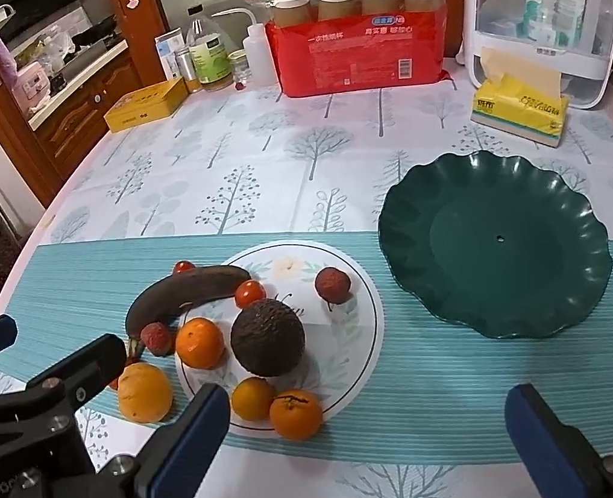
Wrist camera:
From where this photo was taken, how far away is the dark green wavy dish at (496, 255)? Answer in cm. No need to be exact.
32 cm
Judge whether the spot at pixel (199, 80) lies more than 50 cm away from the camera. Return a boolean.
true
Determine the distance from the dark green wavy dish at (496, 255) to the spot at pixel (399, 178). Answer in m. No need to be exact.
0.16 m
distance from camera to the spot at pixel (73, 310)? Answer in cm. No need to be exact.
41 cm
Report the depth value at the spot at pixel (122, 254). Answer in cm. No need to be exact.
45 cm
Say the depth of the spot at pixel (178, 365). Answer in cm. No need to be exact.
33 cm
